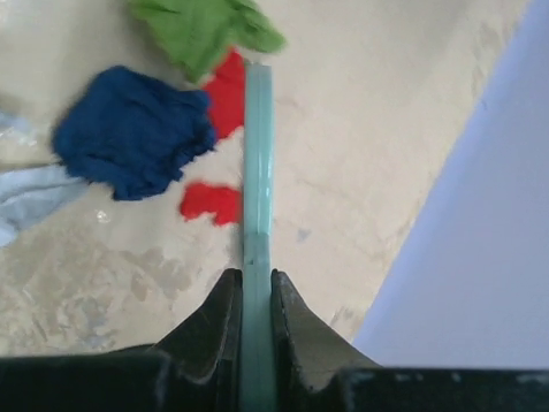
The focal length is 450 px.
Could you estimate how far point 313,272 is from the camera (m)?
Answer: about 0.467 m
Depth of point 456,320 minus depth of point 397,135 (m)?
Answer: about 0.088 m
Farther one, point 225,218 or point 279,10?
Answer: point 225,218
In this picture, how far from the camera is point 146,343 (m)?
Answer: about 0.375 m
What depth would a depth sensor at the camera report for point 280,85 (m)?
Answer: about 0.344 m
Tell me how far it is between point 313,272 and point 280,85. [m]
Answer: about 0.204 m
